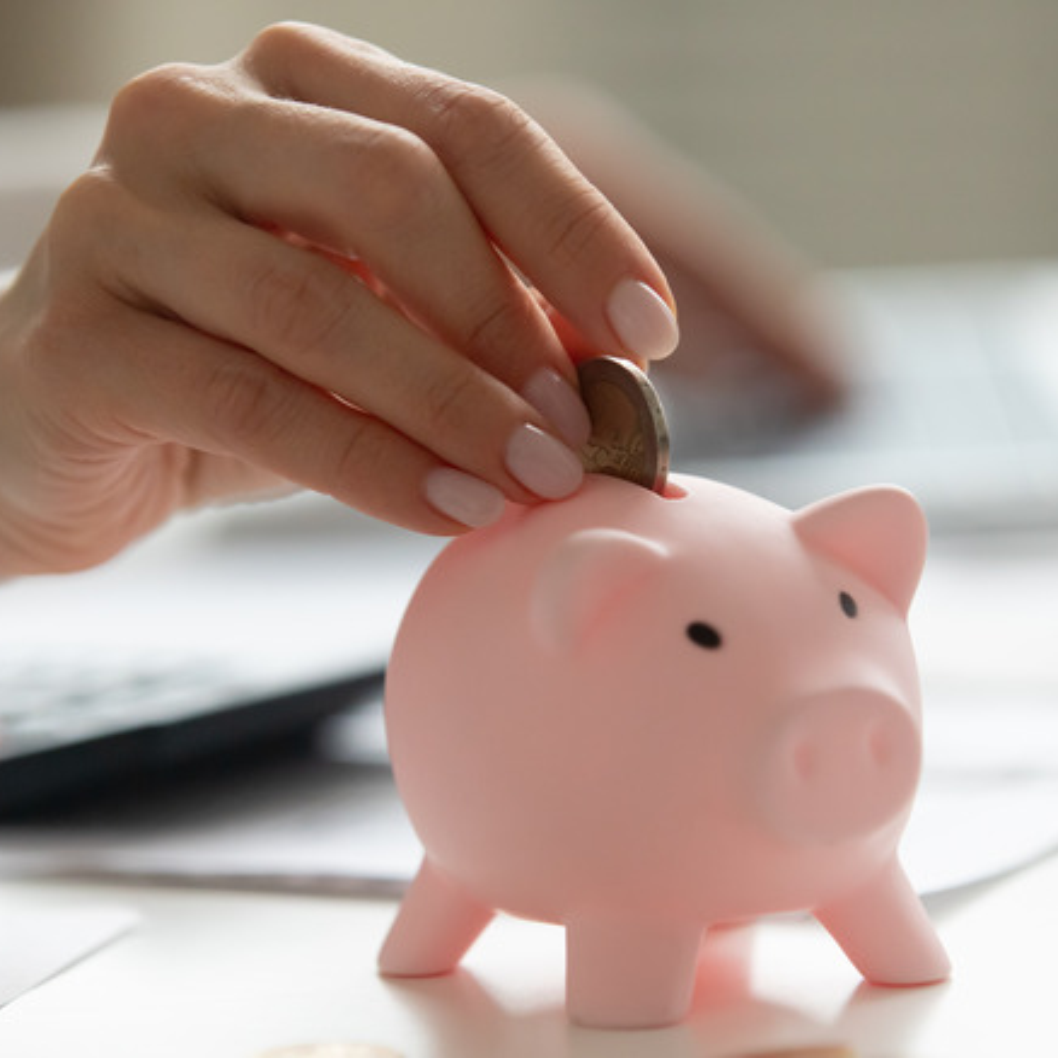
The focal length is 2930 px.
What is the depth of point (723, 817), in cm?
44.3
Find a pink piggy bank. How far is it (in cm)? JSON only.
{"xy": [665, 733], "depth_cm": 44.2}
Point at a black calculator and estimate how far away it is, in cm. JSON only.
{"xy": [15, 733], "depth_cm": 61.1}
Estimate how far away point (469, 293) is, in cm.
48.5
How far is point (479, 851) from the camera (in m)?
0.457
